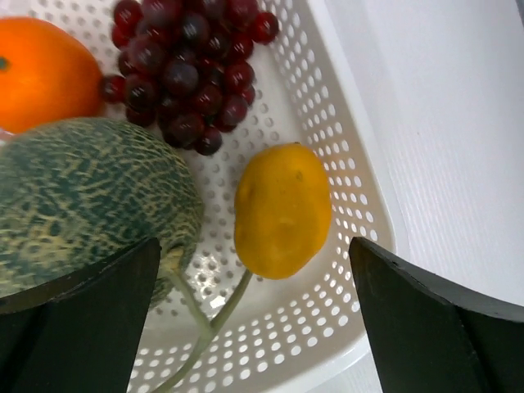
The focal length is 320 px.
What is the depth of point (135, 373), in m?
0.220
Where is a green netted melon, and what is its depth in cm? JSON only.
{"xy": [92, 186], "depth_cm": 13.2}
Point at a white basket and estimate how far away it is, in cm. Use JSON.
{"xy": [293, 332], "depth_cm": 21.7}
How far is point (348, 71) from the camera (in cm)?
17.4
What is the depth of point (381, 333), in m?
0.112
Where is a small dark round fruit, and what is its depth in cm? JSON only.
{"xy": [208, 145], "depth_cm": 20.8}
